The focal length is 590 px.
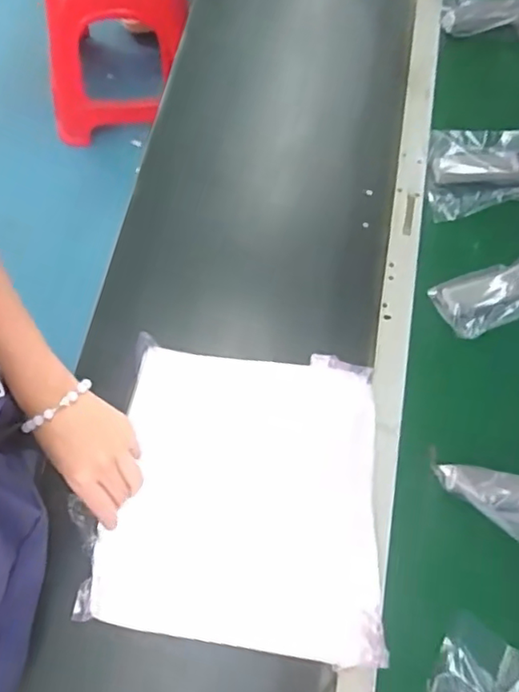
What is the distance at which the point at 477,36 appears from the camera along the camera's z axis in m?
0.793

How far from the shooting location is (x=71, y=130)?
143.2 cm

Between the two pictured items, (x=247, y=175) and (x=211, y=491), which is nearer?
(x=211, y=491)

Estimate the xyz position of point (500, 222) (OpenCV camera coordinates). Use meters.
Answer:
(0.268, -0.141, 0.684)

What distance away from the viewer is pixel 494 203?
695 mm

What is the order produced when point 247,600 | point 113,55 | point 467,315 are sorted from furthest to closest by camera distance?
1. point 113,55
2. point 467,315
3. point 247,600

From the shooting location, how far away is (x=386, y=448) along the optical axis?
1.971ft

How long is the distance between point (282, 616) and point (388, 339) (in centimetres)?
29.0

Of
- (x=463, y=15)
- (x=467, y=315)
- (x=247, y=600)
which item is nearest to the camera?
(x=247, y=600)

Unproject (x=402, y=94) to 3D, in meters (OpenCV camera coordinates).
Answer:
(0.180, -0.321, 0.746)

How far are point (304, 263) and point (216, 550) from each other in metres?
0.429

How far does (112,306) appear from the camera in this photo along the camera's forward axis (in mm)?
895

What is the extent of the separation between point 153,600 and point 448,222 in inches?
19.99

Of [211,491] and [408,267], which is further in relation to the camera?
[408,267]

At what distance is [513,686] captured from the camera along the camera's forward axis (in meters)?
0.538

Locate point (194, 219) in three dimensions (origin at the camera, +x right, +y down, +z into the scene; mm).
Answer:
(-98, -188, 852)

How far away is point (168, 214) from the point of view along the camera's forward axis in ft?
2.792

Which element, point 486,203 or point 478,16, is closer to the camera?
point 486,203

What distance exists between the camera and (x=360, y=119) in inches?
29.50

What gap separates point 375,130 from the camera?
2.444 feet

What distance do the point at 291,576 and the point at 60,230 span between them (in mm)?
1417

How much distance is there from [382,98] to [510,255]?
0.847 ft

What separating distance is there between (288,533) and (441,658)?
16.0 centimetres
